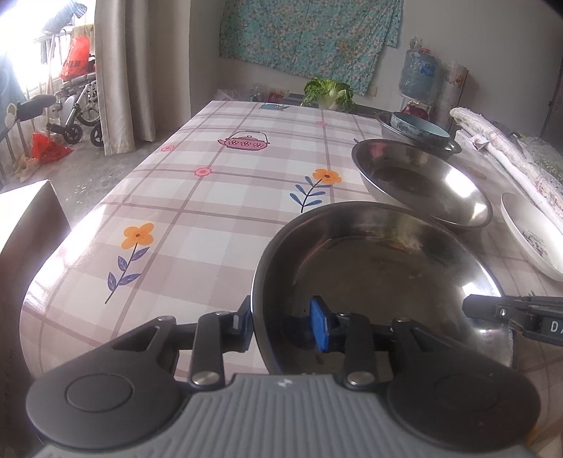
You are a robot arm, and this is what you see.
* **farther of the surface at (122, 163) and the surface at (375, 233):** the surface at (122, 163)
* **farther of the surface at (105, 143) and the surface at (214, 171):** the surface at (105, 143)
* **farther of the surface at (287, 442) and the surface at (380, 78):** the surface at (380, 78)
